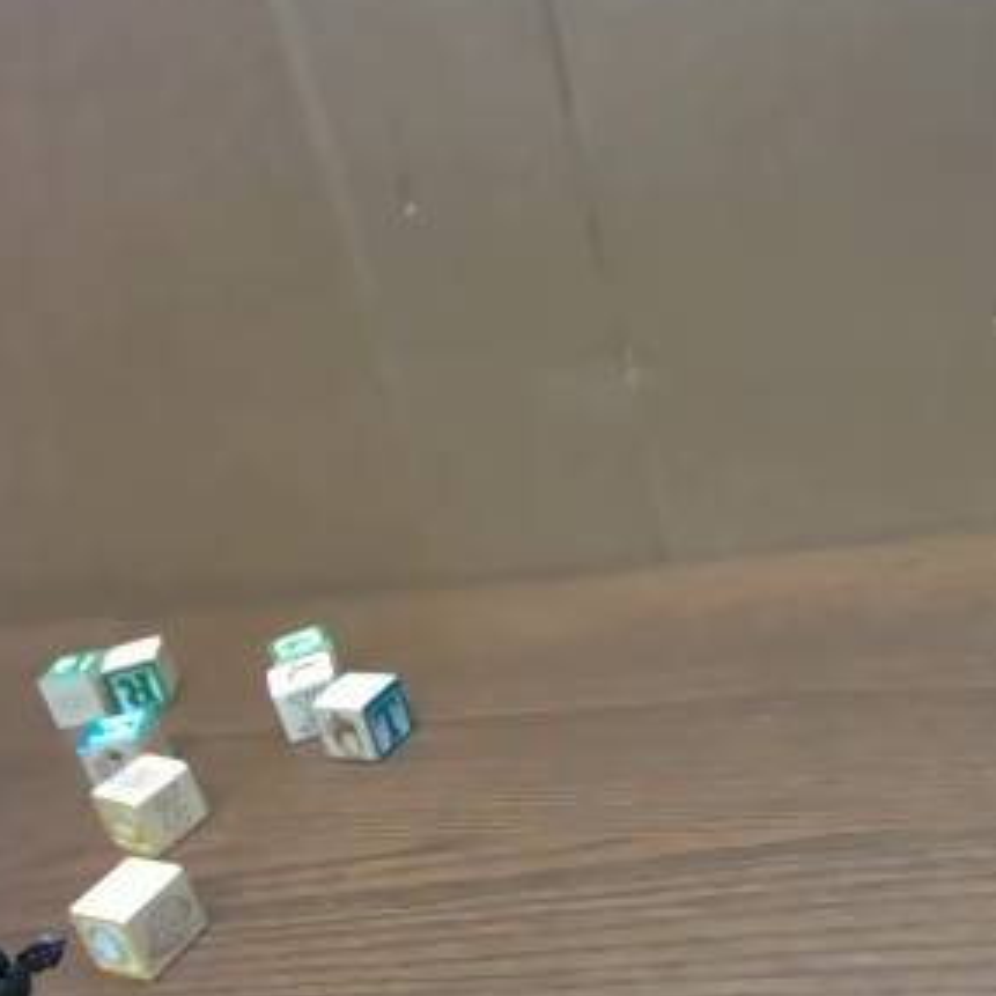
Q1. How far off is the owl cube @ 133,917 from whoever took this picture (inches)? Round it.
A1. About 16 in from the camera.

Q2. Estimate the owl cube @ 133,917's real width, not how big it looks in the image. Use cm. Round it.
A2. I'd estimate 4 cm.

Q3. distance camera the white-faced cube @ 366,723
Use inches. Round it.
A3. It's about 20 in away.

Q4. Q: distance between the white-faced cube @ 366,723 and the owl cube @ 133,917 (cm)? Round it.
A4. Just about 14 cm.

